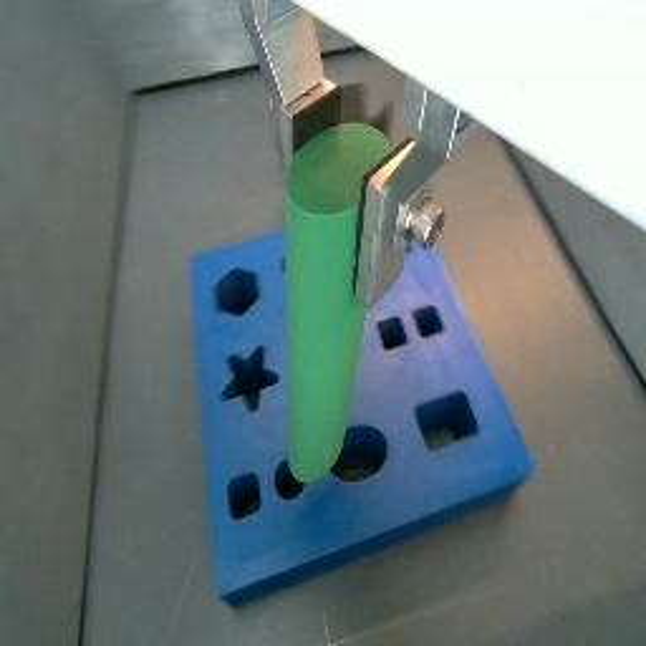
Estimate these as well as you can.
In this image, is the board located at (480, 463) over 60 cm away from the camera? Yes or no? No.
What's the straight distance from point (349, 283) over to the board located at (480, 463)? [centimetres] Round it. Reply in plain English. Best guess: 20 cm.
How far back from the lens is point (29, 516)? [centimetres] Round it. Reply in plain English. It's roughly 29 cm from the lens.
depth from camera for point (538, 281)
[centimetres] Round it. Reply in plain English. Depth: 41 cm.
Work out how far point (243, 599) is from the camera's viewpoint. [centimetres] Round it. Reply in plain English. Somewhere near 28 cm.
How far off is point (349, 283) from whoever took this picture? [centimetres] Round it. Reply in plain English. Looks like 14 cm.
